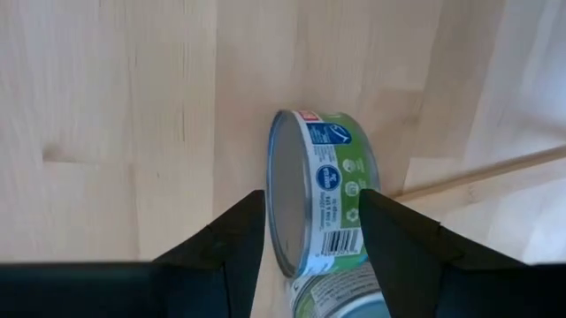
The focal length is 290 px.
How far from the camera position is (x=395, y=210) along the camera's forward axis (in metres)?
0.085

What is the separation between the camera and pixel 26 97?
151 millimetres

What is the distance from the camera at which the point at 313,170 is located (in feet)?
0.366

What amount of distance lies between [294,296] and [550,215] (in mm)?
246

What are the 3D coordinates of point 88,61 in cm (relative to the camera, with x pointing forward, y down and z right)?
(15.2, -5.2, -10.3)

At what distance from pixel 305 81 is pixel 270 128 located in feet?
0.120

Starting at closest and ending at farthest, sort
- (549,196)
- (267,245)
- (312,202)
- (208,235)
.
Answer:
(208,235)
(312,202)
(267,245)
(549,196)

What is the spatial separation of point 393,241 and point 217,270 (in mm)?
50

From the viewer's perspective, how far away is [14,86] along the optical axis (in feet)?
0.488

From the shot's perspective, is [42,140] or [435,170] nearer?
[42,140]

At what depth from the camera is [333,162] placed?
11.4 centimetres

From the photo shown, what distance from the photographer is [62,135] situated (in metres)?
0.160

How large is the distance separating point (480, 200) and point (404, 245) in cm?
20.4

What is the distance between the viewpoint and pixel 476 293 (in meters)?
0.050

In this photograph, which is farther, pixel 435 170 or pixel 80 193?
pixel 435 170

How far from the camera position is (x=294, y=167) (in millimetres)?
129

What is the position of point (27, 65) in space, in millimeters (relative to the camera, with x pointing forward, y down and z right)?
(148, -48, -132)
